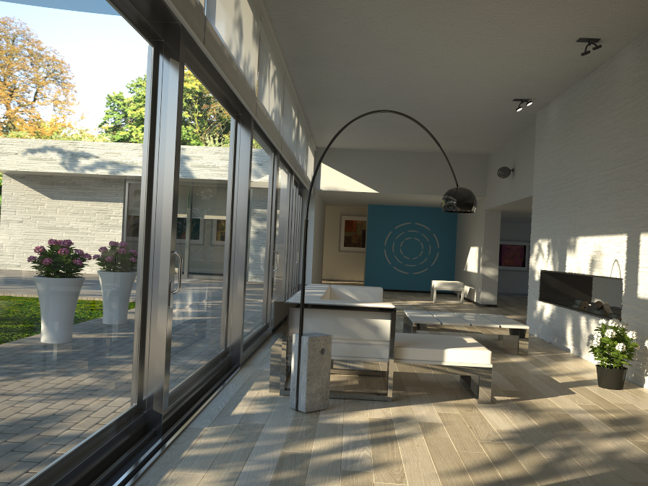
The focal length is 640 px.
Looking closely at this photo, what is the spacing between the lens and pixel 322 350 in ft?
13.4

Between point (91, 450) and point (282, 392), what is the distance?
1775mm

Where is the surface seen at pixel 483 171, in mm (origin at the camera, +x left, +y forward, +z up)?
(-3212, 12847, 1438)

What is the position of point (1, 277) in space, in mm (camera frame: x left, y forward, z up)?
(1024, 2051, -110)

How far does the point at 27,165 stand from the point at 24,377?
73cm

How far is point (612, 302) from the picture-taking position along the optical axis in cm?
1103

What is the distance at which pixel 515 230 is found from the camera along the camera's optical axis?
1727 cm

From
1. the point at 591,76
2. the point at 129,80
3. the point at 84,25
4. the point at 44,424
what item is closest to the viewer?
the point at 44,424

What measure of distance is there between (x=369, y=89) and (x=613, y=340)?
4353 mm

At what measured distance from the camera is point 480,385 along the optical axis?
443 cm

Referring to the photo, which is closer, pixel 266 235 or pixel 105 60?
pixel 105 60

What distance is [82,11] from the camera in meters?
2.55

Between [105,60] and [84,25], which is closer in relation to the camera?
[84,25]

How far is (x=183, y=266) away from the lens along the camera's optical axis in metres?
3.90

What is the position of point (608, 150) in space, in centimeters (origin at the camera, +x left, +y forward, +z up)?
(-280, 627, 91)

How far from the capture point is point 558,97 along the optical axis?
26.0ft

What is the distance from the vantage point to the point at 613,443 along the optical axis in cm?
360

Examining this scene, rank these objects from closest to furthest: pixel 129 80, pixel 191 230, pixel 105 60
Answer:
1. pixel 105 60
2. pixel 129 80
3. pixel 191 230

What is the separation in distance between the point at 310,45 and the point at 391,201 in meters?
8.75

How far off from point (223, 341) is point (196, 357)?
924 mm

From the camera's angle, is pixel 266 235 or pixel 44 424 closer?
pixel 44 424

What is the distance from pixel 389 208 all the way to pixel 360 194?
2.90m

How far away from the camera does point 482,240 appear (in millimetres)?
12917
